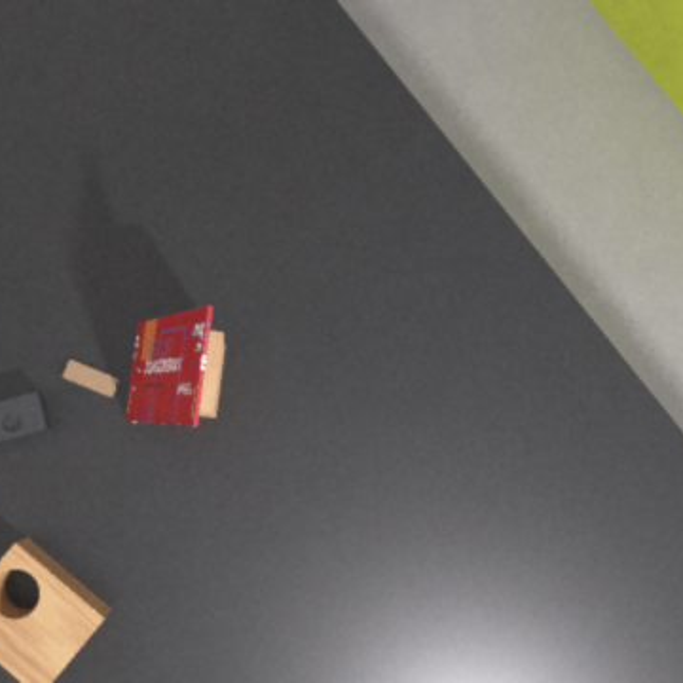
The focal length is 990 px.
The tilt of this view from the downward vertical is 9°.
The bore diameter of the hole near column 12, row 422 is 2.0 centimeters.
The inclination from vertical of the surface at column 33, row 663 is 90°.
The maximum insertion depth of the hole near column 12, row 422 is 0.8 centimeters.
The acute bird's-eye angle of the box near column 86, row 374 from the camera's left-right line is 22°.
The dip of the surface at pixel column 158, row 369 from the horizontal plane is 67°.
